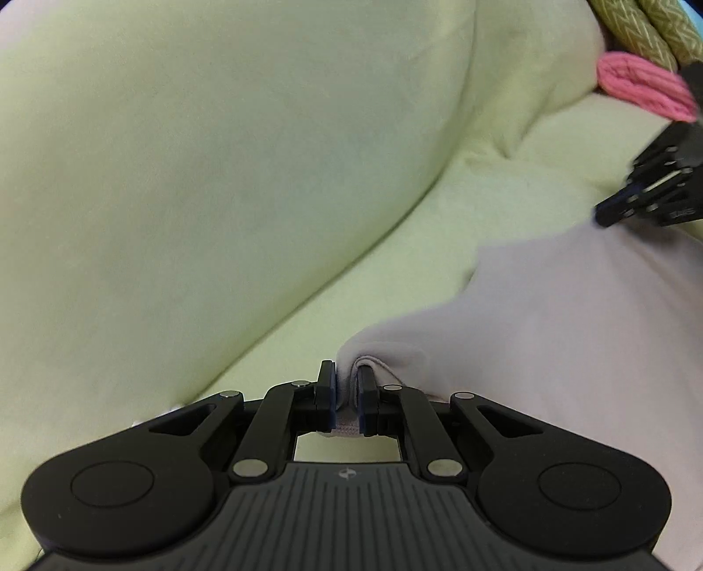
Q: Of the spot at 419,460 and the spot at 284,296, which lies nearer to the camera? Reply in plain English.
A: The spot at 419,460, I think.
Q: Estimate the camera's range to the spot at 84,241. Give it in centimetres. Reply in plain English.
A: 19.5 cm from the camera.
Q: If I'm looking through this camera, how far away is the spot at 168,357? Give it in centimetres. Reply in plain English.
A: The spot at 168,357 sits about 27.5 cm away.
Q: Guess how far the spot at 305,81 is from the lens. Give it in centimetres. Reply in plain English.
A: 23.1 cm.
